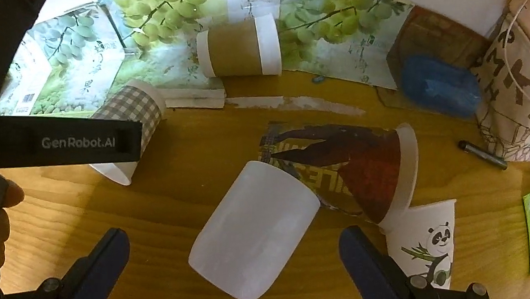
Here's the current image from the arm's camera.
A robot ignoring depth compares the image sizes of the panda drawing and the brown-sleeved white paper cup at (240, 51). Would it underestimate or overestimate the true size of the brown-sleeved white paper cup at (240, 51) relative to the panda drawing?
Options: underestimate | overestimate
underestimate
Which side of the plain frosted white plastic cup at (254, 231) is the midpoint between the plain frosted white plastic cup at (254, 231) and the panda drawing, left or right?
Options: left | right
right
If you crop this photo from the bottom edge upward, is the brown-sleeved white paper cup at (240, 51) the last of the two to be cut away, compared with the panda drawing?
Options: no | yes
yes
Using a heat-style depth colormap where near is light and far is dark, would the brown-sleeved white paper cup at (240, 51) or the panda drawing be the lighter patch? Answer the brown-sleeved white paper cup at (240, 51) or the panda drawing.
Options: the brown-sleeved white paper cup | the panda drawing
the panda drawing
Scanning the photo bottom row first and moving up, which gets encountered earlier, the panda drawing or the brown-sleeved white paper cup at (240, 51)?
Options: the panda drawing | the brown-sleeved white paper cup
the panda drawing
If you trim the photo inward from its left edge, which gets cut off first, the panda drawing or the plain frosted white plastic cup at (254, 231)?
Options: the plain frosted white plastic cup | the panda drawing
the plain frosted white plastic cup
